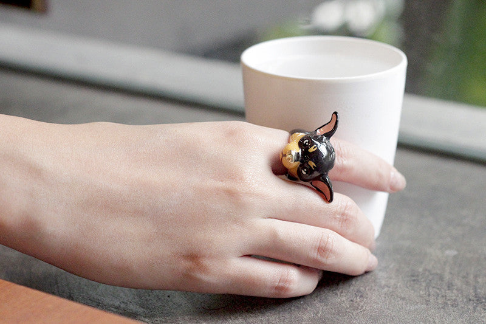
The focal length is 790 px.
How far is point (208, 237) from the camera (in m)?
0.36
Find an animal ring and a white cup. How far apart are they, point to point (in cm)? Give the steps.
Animal ring: pixel (311, 157), depth ~ 36.6 cm
White cup: pixel (327, 90), depth ~ 37.6 cm
Difference across the image ~ 3.3 cm
Depth difference = 37.6 - 36.6 = 1.0 cm
Total distance = sqrt(difference across the image**2 + depth difference**2) = sqrt(3.3**2 + 1.0**2) = 3.4 cm
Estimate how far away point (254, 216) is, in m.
0.36
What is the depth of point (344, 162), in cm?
38.5
